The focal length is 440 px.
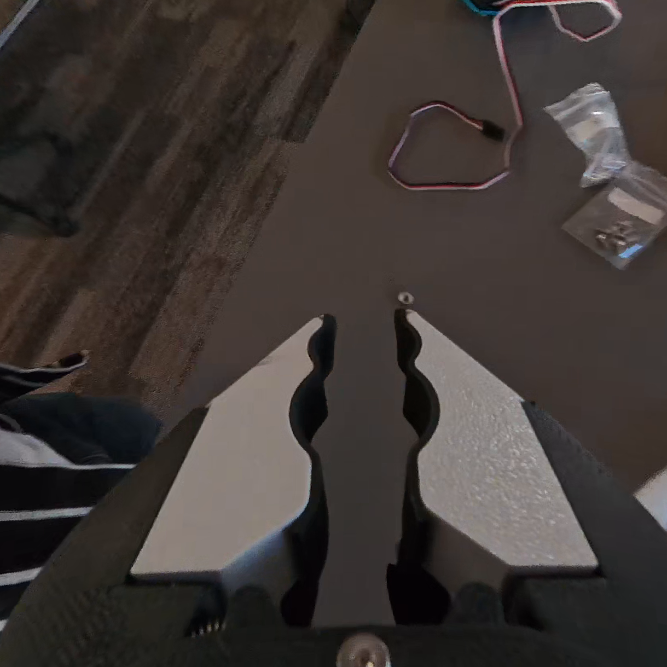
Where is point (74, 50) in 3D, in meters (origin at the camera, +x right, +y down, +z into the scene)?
(-1.087, -1.197, 2.056)

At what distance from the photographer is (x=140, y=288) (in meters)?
1.55

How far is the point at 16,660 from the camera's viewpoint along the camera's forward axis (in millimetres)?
56

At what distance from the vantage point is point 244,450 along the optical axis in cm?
8.4

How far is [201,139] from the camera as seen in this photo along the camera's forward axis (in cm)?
177.0

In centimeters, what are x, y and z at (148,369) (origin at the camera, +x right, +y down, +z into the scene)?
(-56.6, 11.7, 142.4)

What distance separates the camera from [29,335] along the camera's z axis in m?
1.54

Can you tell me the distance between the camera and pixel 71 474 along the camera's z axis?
0.941 ft

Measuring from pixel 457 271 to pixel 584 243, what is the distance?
0.239ft

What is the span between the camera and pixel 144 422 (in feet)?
1.44

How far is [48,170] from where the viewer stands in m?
1.81

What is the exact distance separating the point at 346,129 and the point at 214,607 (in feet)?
0.94

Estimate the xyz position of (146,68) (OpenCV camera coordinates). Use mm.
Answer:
(-754, -1088, 1960)

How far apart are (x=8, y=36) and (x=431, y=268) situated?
2.70 m

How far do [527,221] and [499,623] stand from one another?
23.8cm

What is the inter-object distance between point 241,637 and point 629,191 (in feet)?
0.95

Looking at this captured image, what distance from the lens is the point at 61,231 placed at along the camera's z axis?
5.419 ft
